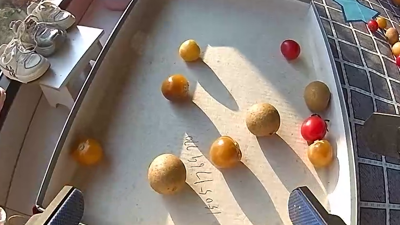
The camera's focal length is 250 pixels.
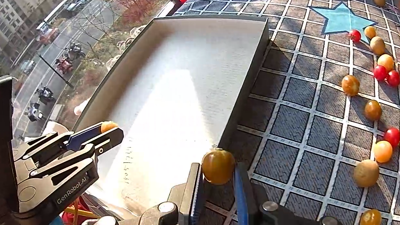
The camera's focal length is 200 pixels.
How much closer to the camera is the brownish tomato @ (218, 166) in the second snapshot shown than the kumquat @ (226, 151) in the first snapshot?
5.9 cm
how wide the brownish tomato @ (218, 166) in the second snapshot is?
1.9 cm
